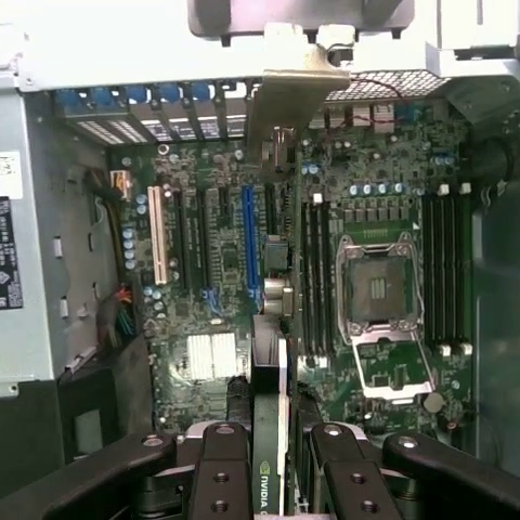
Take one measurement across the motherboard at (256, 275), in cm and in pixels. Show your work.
True size ≈ 31.4 cm
Edges: (128, 283), (470, 264)
Apparent size = √((470 − 128)² + (283 − 264)²) = 343 px
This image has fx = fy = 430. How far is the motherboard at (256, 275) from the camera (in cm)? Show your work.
Distance from the camera = focal length × true size ÷ apparent size = 430 × 31.4 ÷ 343 = 39.4 cm
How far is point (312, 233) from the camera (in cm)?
38.9
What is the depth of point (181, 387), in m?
0.40
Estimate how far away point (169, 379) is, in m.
0.40
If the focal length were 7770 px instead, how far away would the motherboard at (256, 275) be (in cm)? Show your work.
Distance from the camera = focal length × true size ÷ apparent size = 7770 × 31.4 ÷ 343 = 711.3 cm
